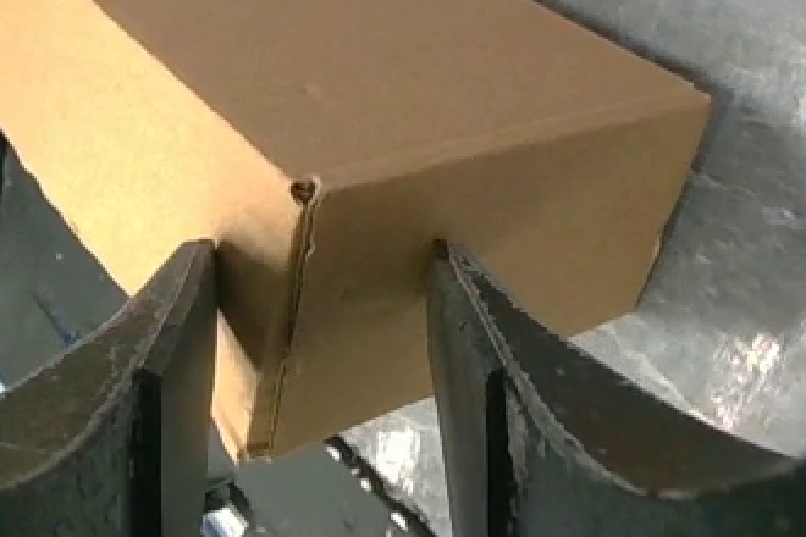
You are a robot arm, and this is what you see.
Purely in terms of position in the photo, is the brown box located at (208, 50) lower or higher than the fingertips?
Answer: Higher
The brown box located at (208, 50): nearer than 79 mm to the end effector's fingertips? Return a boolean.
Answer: True
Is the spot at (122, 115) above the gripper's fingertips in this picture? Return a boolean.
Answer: True
